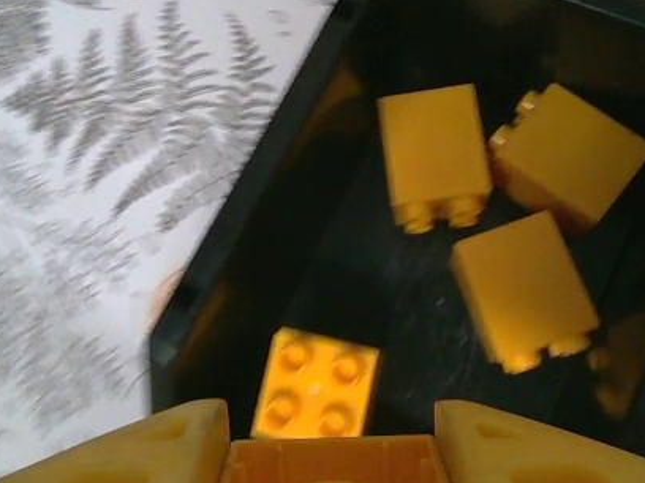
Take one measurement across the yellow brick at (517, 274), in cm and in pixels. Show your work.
Real size ≈ 3.9 cm
Endpoints: (499, 227), (546, 348)
Apparent size = sqrt((546 - 499)^2 + (348 - 227)^2) = 130 px
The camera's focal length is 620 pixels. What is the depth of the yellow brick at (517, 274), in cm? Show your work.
Distance = focal length * real size / apparent size = 620 * 3.9 / 130 = 18.6 cm
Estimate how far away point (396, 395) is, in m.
0.22
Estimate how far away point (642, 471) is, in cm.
6.7
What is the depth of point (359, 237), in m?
0.23
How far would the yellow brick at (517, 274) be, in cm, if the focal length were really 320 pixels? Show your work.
Distance = focal length * real size / apparent size = 320 * 3.9 / 130 = 9.6 cm
